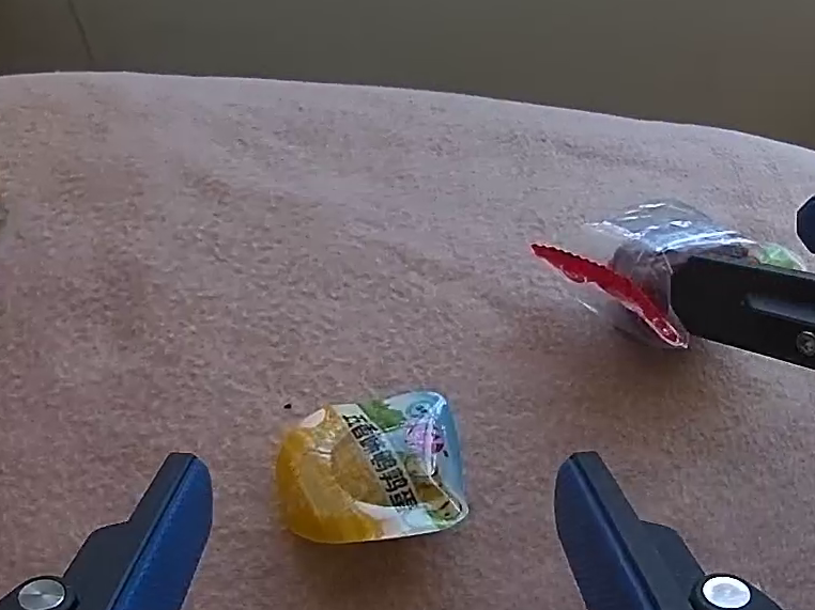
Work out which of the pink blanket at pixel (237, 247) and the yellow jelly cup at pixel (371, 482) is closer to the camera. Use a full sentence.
Of the pink blanket at pixel (237, 247) and the yellow jelly cup at pixel (371, 482), the one in front from the camera's view is the yellow jelly cup.
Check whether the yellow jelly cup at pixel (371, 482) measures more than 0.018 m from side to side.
yes
